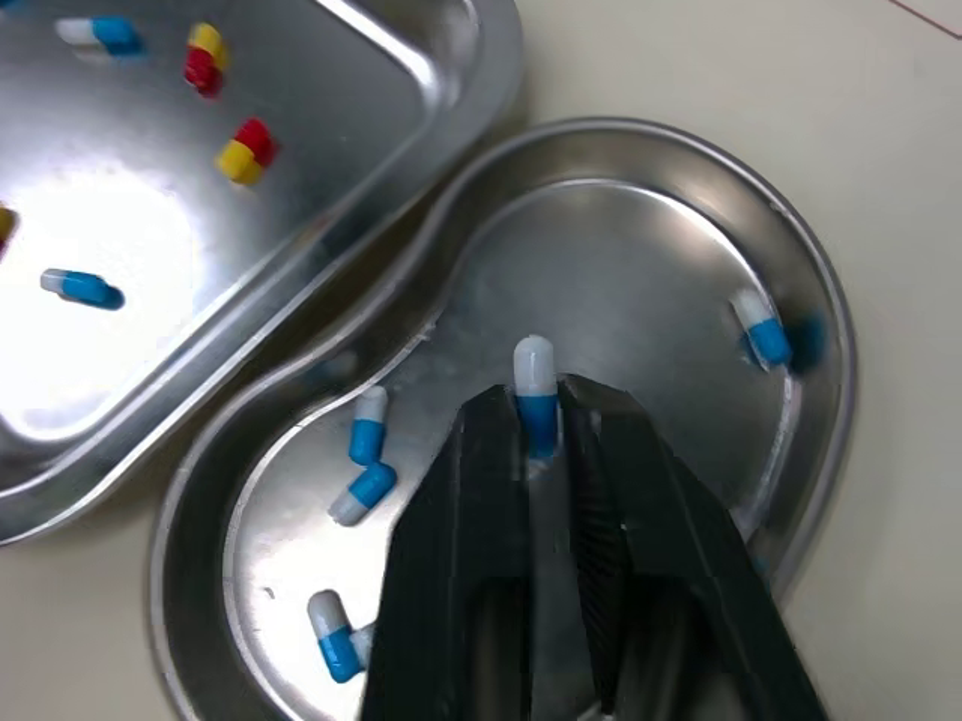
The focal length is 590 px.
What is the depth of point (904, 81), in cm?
17.5
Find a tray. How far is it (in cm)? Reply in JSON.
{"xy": [603, 236], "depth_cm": 16.0}
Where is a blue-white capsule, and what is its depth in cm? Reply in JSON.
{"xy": [366, 446], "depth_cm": 14.3}
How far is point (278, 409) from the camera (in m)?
0.139
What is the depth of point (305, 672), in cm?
13.2
